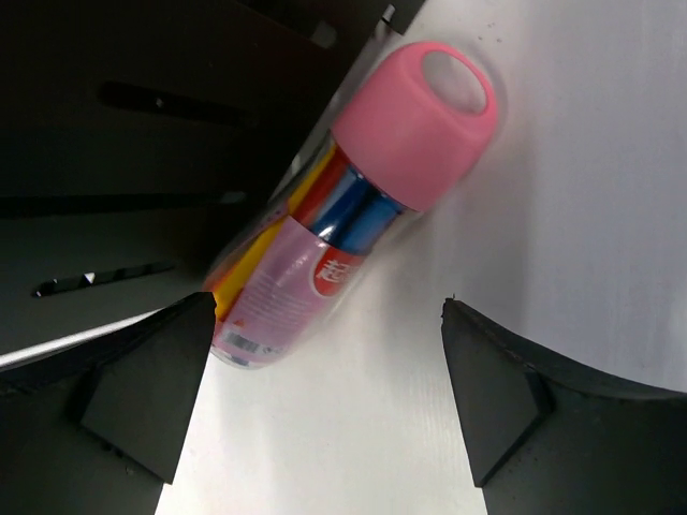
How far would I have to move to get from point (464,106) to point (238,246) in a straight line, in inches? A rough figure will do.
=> Around 4 inches, point to point.
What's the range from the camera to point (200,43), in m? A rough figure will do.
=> Looks like 0.10 metres.
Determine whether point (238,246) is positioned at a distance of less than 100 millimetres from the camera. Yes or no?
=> no
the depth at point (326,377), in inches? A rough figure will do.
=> 8 inches, roughly.
